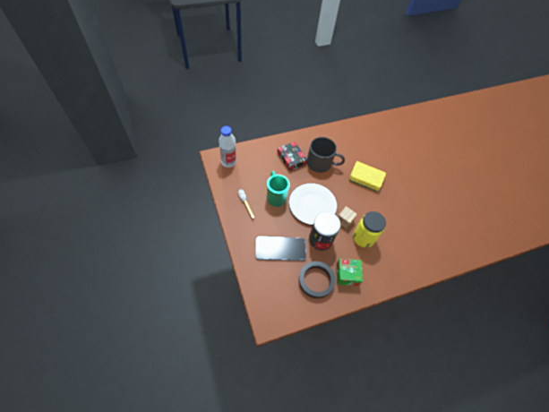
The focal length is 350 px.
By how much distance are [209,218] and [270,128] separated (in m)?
0.739

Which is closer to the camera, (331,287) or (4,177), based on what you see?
(331,287)

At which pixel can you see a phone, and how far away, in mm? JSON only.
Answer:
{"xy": [280, 248], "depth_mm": 1024}

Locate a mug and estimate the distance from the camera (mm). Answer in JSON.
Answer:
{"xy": [277, 185], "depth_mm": 1112}

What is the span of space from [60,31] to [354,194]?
127.3cm

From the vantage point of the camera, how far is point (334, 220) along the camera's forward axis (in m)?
0.966

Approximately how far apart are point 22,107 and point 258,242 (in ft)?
6.737

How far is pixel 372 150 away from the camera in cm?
124.5

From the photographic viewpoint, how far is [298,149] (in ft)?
3.908

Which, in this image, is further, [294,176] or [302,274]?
[294,176]

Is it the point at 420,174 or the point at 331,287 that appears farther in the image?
the point at 420,174

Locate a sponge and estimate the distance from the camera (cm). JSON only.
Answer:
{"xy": [367, 176], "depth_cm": 115.0}

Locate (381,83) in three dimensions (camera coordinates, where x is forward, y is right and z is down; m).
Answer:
(2.504, 0.771, -0.877)

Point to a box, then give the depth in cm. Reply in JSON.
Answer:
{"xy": [292, 156], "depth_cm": 117.4}

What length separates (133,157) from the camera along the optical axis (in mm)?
2032

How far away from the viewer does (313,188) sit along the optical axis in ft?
3.720

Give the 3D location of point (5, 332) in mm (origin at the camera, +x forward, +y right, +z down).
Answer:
(1526, -1179, 556)

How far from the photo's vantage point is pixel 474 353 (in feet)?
5.270

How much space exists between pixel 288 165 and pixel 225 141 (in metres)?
0.227

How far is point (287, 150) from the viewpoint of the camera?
46.70 inches

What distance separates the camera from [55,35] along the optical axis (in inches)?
52.79
